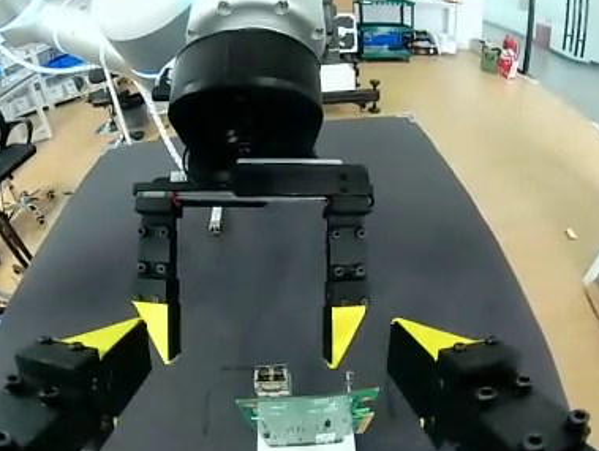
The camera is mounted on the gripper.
**what is distance of pixel [210, 274] to the camera
Report lengths in feet.**
1.3 ft

**I'm trying to figure out if pixel [105, 272] or pixel [391, 10] is closer to the camera. Which?**
pixel [105, 272]

**For this image, is the camera closer to pixel [138, 22] or not, when compared with pixel [11, 165]?**
yes

**Guess how far pixel [495, 217] is from the lens. Report lengths in feet.**
4.8 ft

**How far does the camera sit from pixel [560, 189] in feet?**
5.1 ft

**What is the Euclidean distance between pixel [560, 189] and pixel [11, 165] in feet?**
10.4 ft

